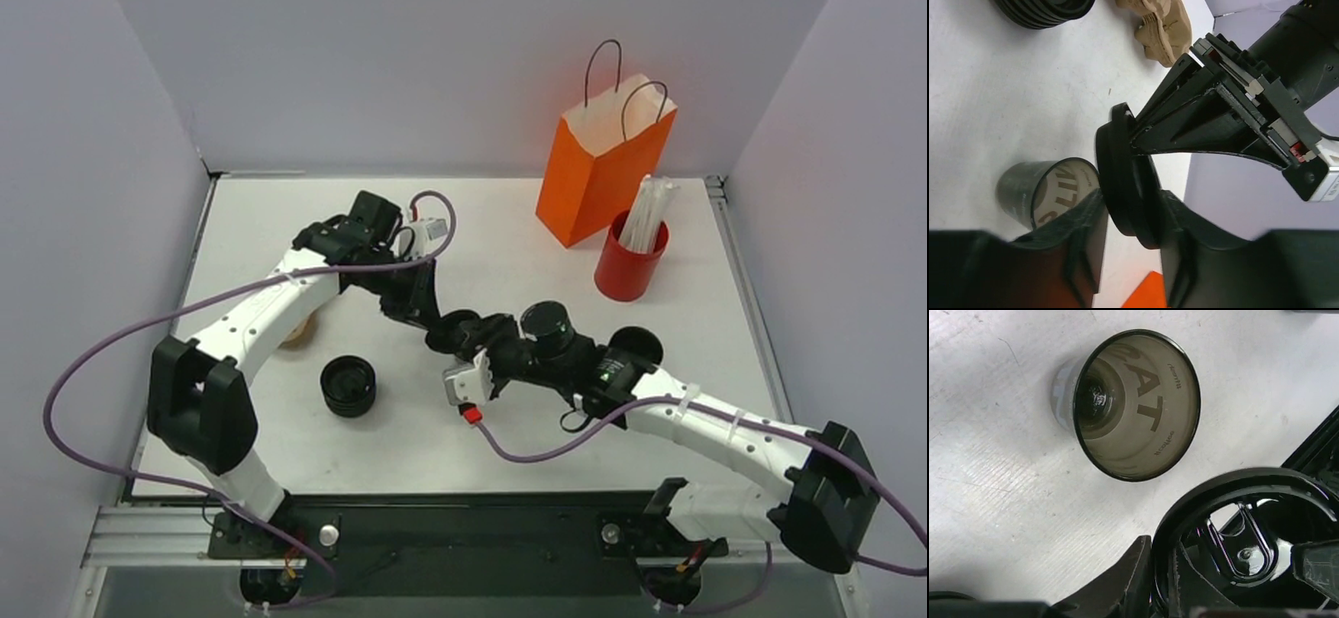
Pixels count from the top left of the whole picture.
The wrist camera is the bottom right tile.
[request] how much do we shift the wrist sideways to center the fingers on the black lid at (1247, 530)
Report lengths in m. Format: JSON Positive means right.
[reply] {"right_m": 0.040}
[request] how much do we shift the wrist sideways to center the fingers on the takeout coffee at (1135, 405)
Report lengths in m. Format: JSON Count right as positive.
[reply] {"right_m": -0.026}
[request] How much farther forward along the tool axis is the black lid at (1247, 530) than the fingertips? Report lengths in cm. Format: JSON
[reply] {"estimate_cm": 0.7}
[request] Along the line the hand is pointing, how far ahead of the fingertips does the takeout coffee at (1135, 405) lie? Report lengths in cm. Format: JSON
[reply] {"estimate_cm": 15.4}
